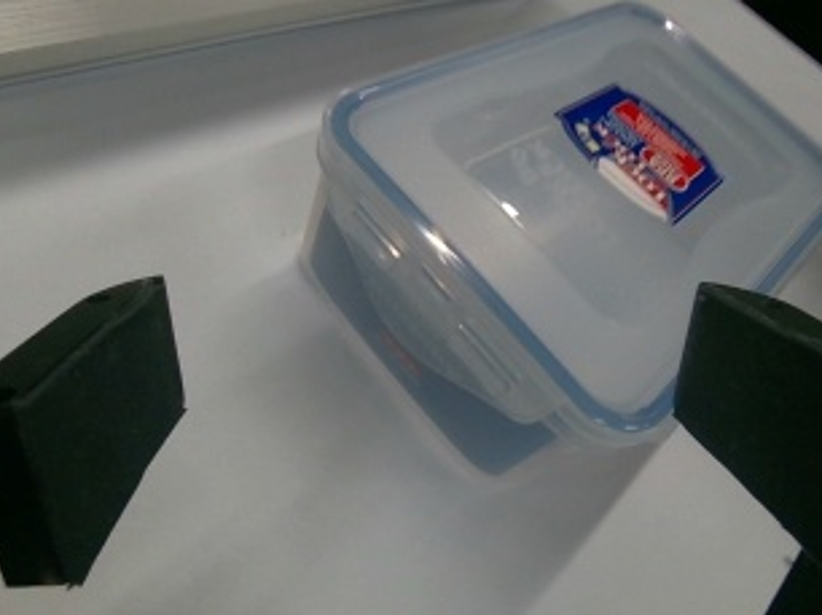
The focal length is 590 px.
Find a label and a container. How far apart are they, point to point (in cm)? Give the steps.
Label: pixel (648, 157), depth ≈ 18.8 cm
Container: pixel (565, 173), depth ≈ 17.1 cm
Offset across the image ≈ 3.4 cm
Depth offset = 18.8 - 17.1 = 1.7 cm
Distance = sqrt(offset across the image^2 + depth offset^2) = sqrt(3.4^2 + 1.7^2) = 3.8 cm
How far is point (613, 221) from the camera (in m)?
0.167
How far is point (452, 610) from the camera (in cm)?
16.8
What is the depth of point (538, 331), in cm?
14.1
